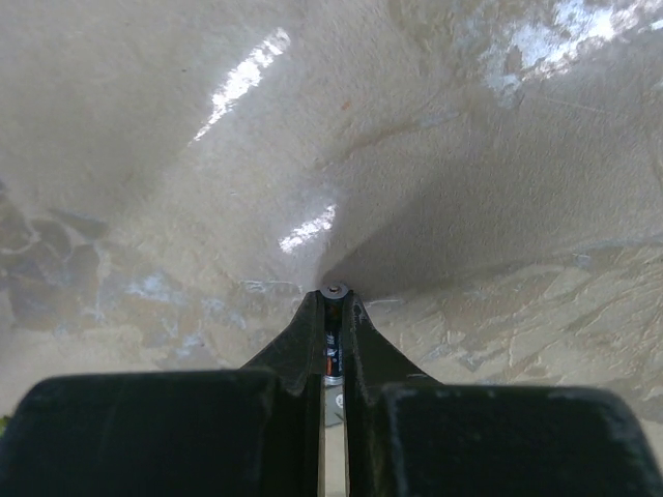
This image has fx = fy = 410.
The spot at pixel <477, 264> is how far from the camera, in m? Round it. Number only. 0.14
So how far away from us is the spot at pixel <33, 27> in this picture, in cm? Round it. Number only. 12
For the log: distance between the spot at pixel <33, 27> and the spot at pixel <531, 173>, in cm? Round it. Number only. 15
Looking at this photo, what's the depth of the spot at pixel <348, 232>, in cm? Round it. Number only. 14
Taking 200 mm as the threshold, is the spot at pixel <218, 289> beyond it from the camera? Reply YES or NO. NO
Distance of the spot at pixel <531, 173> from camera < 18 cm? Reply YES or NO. YES
